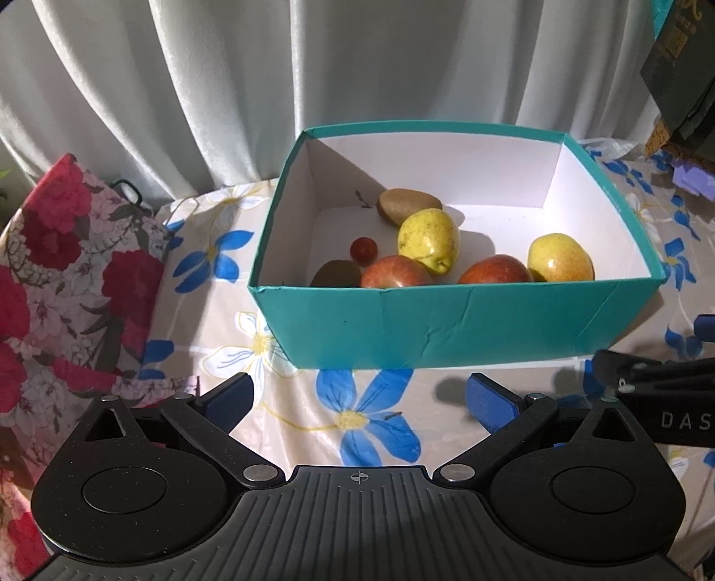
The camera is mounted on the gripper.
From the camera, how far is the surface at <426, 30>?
31.2 cm
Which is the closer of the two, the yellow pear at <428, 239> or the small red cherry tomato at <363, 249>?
the yellow pear
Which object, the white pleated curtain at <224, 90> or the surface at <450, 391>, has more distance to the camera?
the white pleated curtain at <224, 90>
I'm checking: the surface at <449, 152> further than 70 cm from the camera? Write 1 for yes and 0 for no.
0
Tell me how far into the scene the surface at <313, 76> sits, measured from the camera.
32.5 cm
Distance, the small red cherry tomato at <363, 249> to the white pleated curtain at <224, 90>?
25.3 cm
